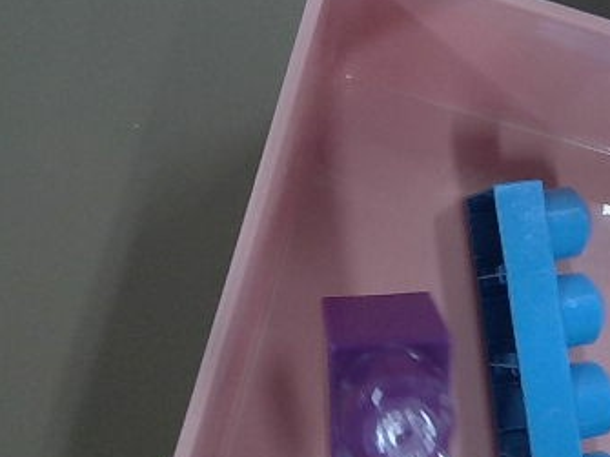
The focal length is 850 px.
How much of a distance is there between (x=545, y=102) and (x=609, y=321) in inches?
3.61

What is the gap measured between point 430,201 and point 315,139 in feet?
0.167

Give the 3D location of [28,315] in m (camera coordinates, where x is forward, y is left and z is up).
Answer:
(0.323, 0.100, -0.031)

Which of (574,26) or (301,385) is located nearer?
(574,26)

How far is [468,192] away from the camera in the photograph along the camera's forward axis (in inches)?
12.92

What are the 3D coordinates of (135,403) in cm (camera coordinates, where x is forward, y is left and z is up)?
(32.0, 6.1, -6.3)

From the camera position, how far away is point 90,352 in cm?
32.2

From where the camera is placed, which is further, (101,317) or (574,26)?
(101,317)

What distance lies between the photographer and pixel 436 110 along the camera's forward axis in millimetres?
330

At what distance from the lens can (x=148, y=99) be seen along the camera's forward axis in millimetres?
331

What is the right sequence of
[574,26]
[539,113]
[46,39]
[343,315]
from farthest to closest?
[46,39]
[539,113]
[343,315]
[574,26]

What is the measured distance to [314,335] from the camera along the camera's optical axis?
0.322 m

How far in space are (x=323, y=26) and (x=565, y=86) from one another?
0.298 ft

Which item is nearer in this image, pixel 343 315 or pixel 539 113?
pixel 343 315

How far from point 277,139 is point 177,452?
0.274 feet

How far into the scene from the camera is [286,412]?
320mm

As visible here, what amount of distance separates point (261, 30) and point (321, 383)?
0.139 metres

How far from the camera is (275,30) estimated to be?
33.4cm

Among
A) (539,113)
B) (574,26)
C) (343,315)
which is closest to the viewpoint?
(574,26)

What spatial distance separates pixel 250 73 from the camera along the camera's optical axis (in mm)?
332

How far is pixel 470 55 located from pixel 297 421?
0.484ft

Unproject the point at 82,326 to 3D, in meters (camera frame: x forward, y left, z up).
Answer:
(0.323, 0.080, -0.035)

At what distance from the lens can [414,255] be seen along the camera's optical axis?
326mm
